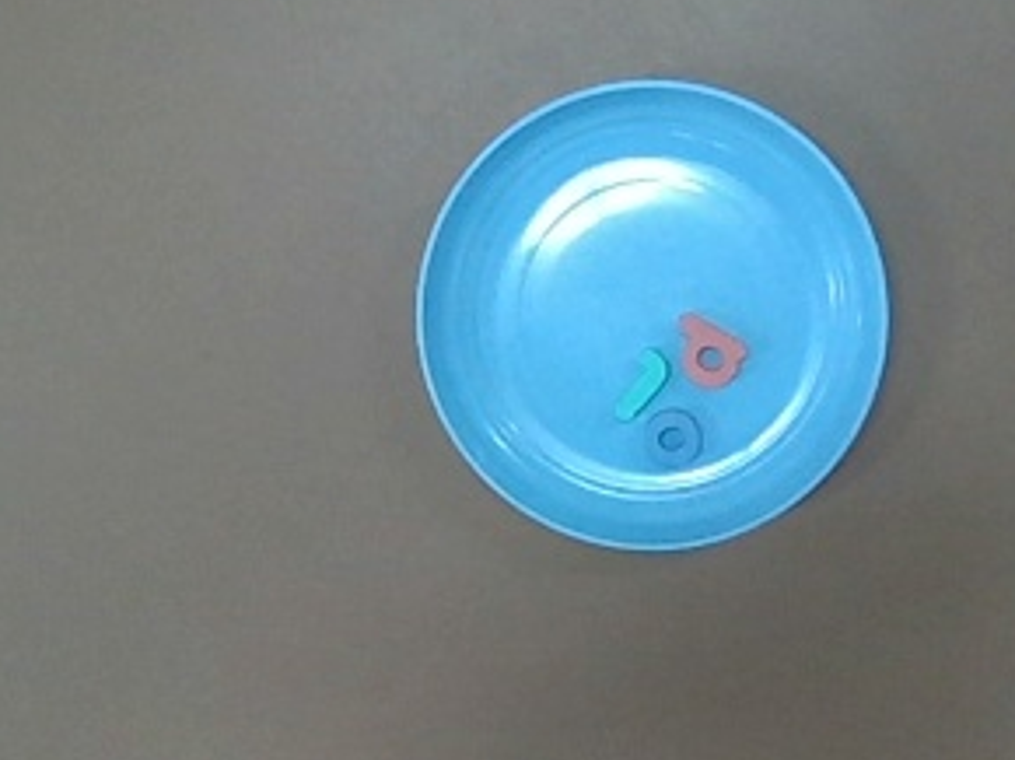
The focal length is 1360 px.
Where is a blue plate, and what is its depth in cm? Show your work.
Position in the image: (656, 313)
Edges: (418, 315), (887, 315)
Apparent span = 887 − 418 = 469 px
Physical span ≈ 19.8 cm
Distance from the camera = focal length × physical span / apparent span = 1360 × 19.8 / 469 = 57.4 cm
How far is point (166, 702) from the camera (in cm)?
64.1
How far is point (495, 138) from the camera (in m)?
0.587
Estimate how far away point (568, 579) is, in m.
0.613
